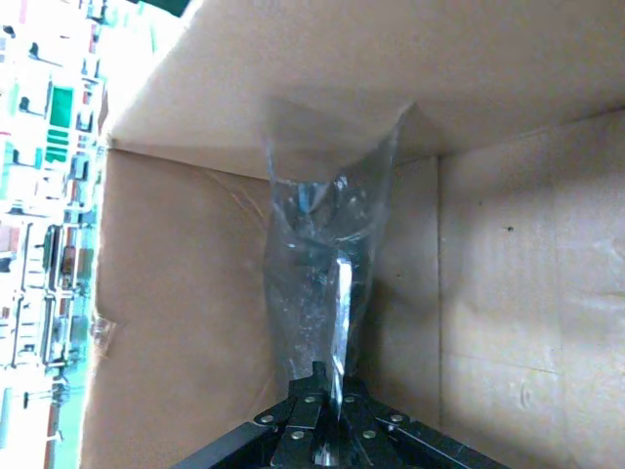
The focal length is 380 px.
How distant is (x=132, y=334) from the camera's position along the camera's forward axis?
0.225 metres

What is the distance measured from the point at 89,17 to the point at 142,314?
7757 mm

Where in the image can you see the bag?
[322, 283]

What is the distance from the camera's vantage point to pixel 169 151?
9.08 inches

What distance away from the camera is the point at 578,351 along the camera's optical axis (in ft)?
0.561

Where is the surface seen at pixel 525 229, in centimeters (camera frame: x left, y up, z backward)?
(-11.0, 0.2, -19.4)

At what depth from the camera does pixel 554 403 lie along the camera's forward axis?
0.177m

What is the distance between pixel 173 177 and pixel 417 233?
16.0cm

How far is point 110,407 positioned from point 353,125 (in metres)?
0.206

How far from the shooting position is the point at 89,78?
6044 millimetres

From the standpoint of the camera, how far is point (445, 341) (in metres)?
0.223

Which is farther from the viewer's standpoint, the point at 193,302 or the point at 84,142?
the point at 84,142

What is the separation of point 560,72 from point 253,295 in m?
0.220

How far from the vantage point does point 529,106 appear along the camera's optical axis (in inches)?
6.69

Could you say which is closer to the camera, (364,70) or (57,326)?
(364,70)

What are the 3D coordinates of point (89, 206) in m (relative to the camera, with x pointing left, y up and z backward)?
(3.430, 0.404, -5.915)

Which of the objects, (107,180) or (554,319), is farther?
(107,180)

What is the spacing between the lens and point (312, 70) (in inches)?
5.73
